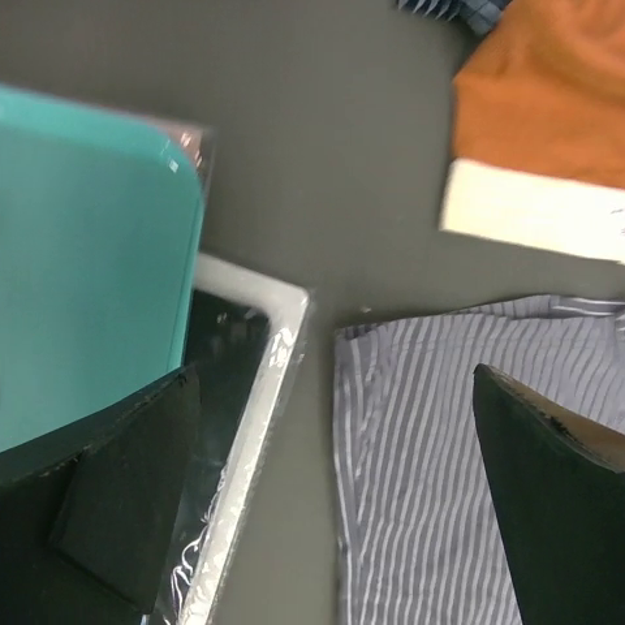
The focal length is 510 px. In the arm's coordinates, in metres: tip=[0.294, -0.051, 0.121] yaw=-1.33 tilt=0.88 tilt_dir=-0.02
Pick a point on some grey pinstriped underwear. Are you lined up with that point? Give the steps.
Grey pinstriped underwear: pixel (421, 547)
Where the gripper would land if lowered vertically: (278, 349)
Gap right in the picture ≈ 0.079 m
Gap up in the picture ≈ -0.112 m
Picture right, in the arm's axes = (cos(yaw), sin(yaw)) = (cos(-1.33), sin(-1.33)) = (0.238, -0.971)
Picture up, in the arm's axes = (-sin(yaw), cos(yaw)) = (0.971, 0.238)
Move = gap right · picture right + gap up · picture up = 0.079 · (0.238, -0.971) + (-0.112) · (0.971, 0.238) = (-0.090, -0.103) m
Goal = tip + move = (0.294, -0.051) + (-0.090, -0.103) = (0.204, -0.154) m
Distance to move = √((-0.090)² + (-0.103)²) = 0.137 m
Lined up (within 0.02 m)? 0.137 ≥ 0.02, so no
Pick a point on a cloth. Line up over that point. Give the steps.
Cloth: pixel (598, 126)
Where the gripper would land if lowered vertically: (278, 349)
Gap right in the picture ≈ 0.176 m
Gap up in the picture ≈ 0.115 m
Picture right, in the arm's axes = (cos(yaw), sin(yaw)) = (cos(-1.33), sin(-1.33)) = (0.238, -0.971)
Picture up, in the arm's axes = (-sin(yaw), cos(yaw)) = (0.971, 0.238)
Move = gap right · picture right + gap up · picture up = 0.176 · (0.238, -0.971) + 0.115 · (0.971, 0.238) = (0.154, -0.144) m
Goal = tip + move = (0.294, -0.051) + (0.154, -0.144) = (0.448, -0.195) m
Distance to move = √(0.154² + (-0.144)²) = 0.211 m
Lined up already (within 0.02 m)? 0.211 ≥ 0.02, so no
